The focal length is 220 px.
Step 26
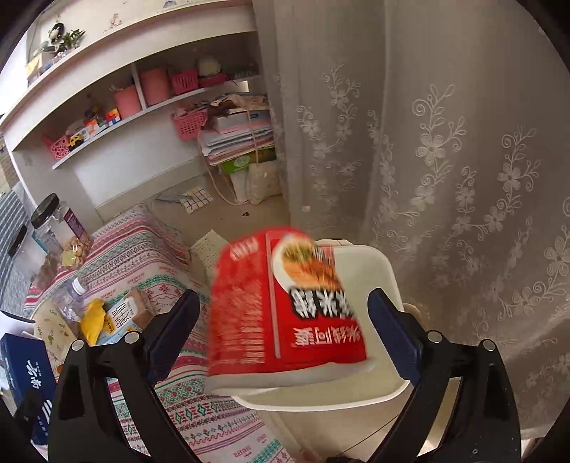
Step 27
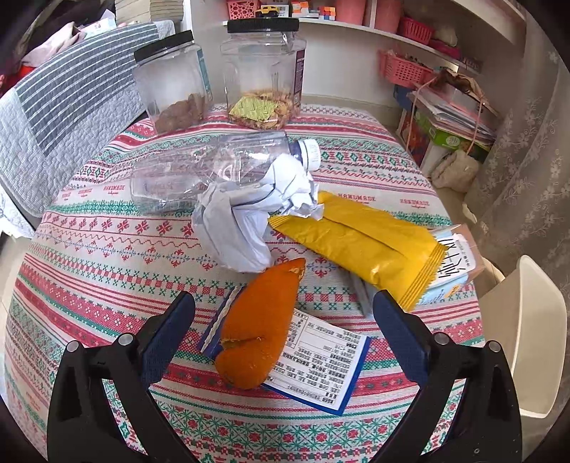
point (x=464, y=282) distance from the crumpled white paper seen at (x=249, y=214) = 7 in.
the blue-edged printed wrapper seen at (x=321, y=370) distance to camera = 4 in.
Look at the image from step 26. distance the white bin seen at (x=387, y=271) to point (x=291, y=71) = 15 in.
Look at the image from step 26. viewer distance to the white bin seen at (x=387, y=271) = 11 in.
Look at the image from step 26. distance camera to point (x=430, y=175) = 9 in.
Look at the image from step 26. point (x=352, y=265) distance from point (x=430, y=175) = 7 in.
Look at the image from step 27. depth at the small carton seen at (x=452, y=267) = 5 in.
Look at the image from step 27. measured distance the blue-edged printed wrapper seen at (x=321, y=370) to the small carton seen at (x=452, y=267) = 5 in.
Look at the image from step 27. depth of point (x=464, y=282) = 5 in.
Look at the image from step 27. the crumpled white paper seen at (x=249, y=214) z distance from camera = 5 in.
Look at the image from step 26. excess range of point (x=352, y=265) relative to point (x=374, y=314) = 9 in.
